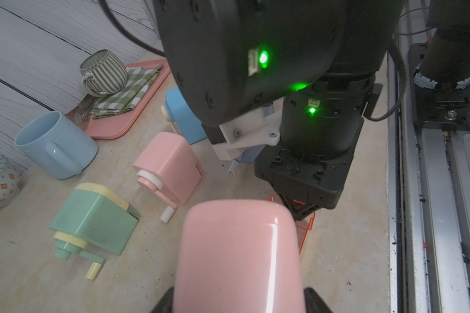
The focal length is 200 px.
Along the camera's viewing axis, the pink sharpener at (168, 167) is 247 mm out.
The span of the pink sharpener at (168, 167) from edge to edge is 77 mm.
